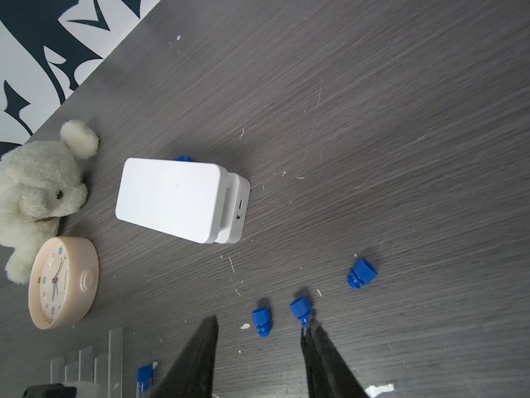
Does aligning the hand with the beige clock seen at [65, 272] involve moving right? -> No.
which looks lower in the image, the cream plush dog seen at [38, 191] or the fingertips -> The fingertips.
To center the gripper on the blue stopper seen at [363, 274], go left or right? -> Right.
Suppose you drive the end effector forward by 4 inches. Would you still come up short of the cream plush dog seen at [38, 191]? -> Yes.
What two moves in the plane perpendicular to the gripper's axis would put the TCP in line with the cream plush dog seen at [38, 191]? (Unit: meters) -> Left: 0.327 meters / down: 0.042 meters.
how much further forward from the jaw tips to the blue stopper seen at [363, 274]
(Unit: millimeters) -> 68 millimeters.
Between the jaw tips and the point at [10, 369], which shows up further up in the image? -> The jaw tips.
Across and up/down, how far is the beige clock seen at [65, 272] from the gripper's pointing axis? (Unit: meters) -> Left: 0.298 meters / down: 0.145 meters.
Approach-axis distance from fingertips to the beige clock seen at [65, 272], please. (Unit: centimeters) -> 18.2 centimeters.
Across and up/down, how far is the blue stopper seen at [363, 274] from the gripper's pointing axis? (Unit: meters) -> Right: 0.073 meters / down: 0.036 meters.
